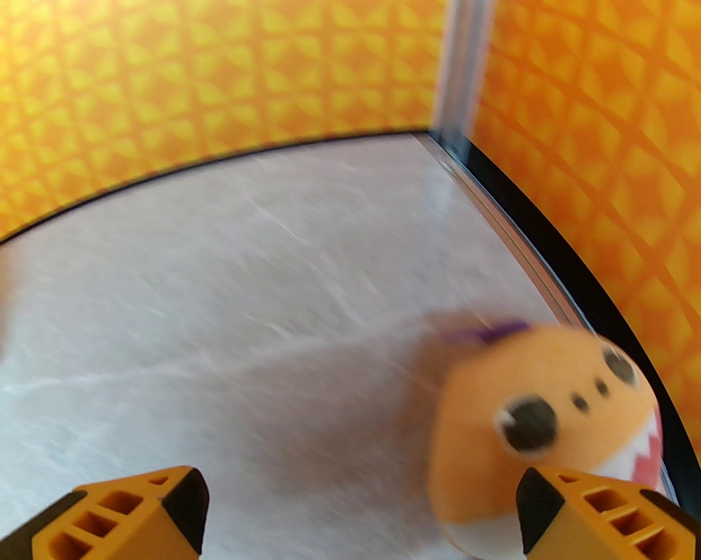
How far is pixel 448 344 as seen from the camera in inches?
9.36

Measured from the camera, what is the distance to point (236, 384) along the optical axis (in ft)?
0.703

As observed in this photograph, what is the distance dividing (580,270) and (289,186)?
0.294m

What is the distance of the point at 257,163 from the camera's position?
1.224ft

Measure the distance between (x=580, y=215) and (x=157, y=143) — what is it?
1.501 ft

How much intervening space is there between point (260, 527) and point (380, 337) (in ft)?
0.462

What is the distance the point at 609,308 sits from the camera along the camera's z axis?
27.1 cm

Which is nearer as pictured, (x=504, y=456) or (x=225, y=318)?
(x=504, y=456)

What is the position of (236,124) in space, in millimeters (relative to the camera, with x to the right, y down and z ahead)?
(-135, -202, 372)

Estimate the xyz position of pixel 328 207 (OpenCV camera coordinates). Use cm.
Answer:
(-2.2, -8.3, 32.5)

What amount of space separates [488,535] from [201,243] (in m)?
0.291

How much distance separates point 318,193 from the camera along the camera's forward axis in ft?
1.106

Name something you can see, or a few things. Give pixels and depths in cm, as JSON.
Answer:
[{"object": "plush monster", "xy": [536, 416], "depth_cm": 11.7}]

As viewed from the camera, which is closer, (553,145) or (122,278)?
(122,278)

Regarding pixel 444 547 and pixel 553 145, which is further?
pixel 553 145

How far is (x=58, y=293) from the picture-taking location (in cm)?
25.4

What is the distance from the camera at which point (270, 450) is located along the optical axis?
19.0cm

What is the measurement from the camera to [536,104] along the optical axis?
29.8 centimetres
